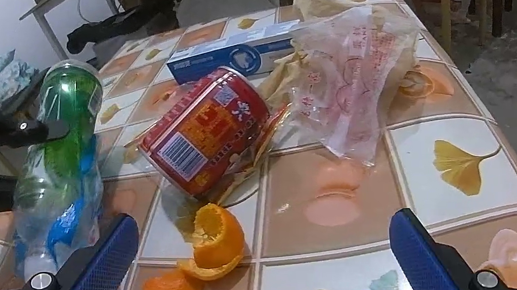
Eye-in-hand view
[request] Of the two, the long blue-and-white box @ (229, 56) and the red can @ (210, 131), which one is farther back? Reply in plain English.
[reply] That would be the long blue-and-white box.
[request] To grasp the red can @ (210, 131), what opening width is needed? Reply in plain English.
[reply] About 0.058 m across.
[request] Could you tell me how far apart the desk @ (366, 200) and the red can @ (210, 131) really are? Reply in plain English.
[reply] ~0.115 m
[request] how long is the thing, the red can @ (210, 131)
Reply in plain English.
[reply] I'd say 0.087 m.
